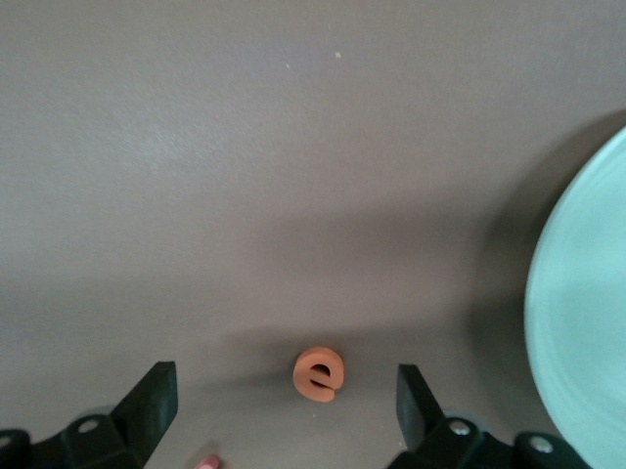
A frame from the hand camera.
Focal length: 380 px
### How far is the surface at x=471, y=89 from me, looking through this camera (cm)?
17 cm

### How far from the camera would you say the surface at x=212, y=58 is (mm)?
177 mm

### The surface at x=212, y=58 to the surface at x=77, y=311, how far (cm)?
15 cm

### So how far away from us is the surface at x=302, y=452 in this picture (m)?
0.20 m

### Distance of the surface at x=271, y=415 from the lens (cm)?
20 cm

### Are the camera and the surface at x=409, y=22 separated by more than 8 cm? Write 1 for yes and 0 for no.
1

